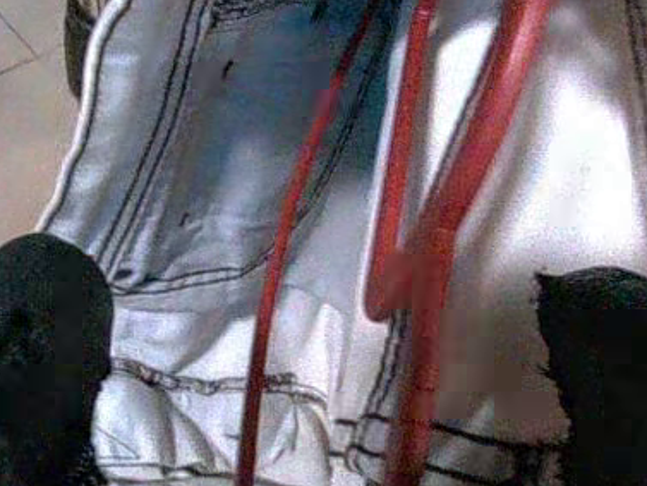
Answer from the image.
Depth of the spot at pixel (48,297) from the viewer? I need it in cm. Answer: around 8.0 centimetres
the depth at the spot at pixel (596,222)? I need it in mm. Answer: around 112 millimetres
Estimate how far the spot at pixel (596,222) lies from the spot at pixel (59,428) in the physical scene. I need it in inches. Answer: around 3.3 inches
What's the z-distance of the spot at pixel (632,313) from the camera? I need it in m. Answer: around 0.087 metres
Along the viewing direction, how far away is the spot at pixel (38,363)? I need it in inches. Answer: around 2.9 inches
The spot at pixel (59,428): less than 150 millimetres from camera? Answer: yes
